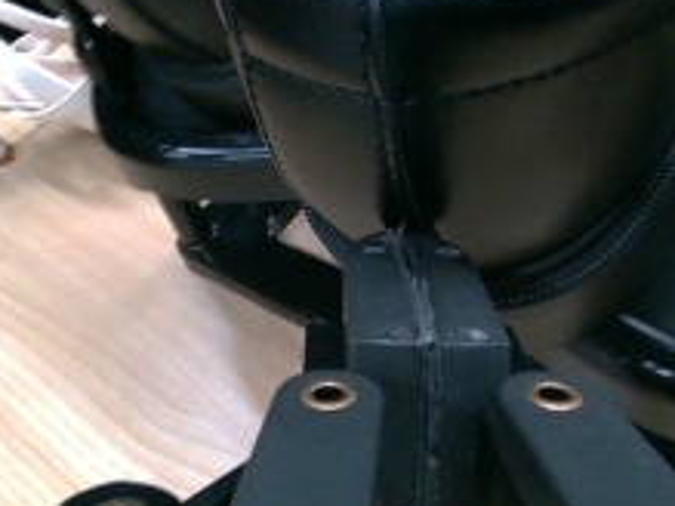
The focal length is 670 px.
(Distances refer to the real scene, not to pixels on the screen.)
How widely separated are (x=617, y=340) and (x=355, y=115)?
8.4 centimetres

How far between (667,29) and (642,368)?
7.3cm

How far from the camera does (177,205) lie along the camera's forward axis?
0.30 m

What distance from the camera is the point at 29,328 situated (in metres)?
0.33

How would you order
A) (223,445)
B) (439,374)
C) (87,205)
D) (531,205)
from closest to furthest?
(439,374), (531,205), (223,445), (87,205)

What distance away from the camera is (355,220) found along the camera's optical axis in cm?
12.3

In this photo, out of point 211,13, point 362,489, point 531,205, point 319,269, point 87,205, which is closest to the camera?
point 362,489

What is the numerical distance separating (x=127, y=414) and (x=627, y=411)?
0.21 meters

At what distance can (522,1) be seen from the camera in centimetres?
7.4

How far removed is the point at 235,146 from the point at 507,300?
111 mm

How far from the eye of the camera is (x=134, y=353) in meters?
0.30

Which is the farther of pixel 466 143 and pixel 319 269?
pixel 319 269

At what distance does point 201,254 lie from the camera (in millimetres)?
318

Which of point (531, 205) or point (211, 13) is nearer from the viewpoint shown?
point (531, 205)

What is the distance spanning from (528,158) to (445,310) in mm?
26

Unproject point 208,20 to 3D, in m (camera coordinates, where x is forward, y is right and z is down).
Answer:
(0.171, -0.033, -0.059)

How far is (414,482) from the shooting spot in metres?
0.08

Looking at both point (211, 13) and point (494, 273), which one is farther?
point (211, 13)

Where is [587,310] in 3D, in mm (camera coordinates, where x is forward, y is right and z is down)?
(134, 50, 11)

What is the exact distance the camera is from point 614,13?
0.08 m

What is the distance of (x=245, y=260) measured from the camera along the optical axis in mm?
310

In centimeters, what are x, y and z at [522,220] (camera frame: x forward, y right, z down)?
(11.0, 3.1, -0.5)

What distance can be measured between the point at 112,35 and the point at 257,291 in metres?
0.12
